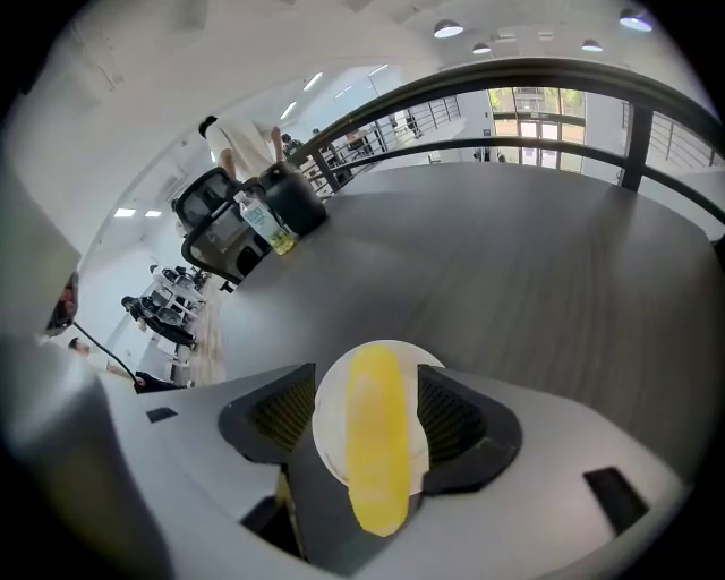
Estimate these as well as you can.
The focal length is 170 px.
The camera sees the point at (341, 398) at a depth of 15cm.
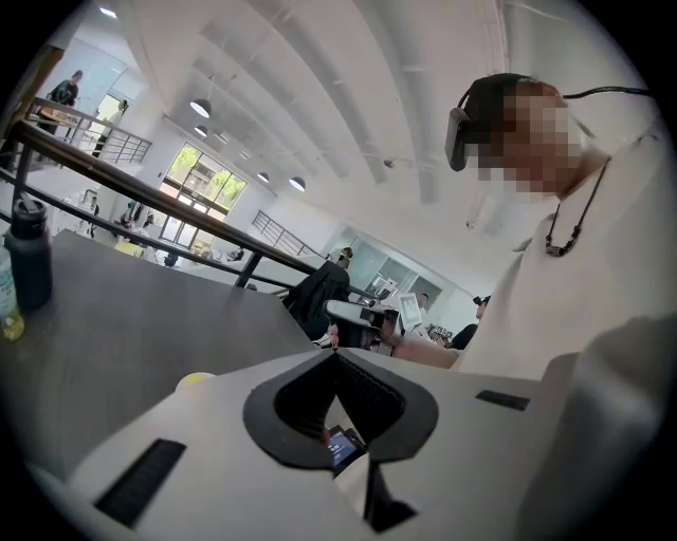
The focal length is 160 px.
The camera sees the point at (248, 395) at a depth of 5cm.
